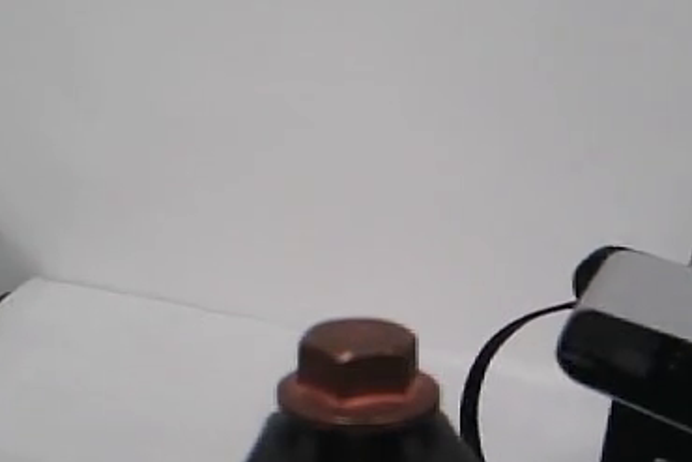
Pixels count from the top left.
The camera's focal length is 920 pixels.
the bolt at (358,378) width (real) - 0.016 m
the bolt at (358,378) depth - 0.109 m
